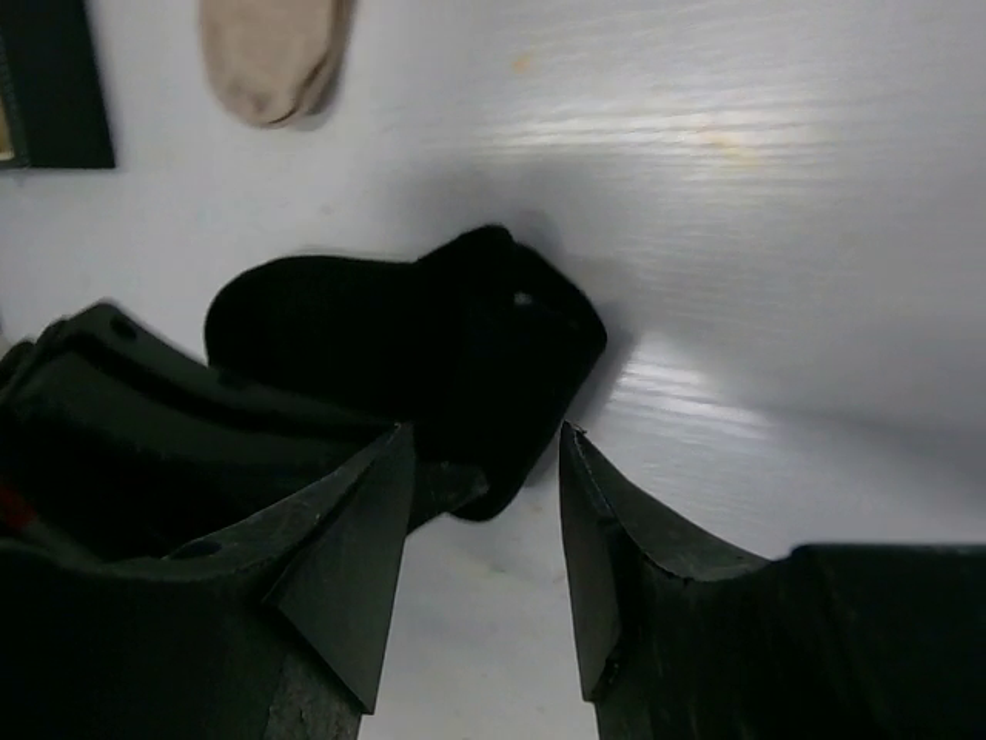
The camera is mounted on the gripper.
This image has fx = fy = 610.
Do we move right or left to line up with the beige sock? left
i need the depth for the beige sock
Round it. approx. 24 cm
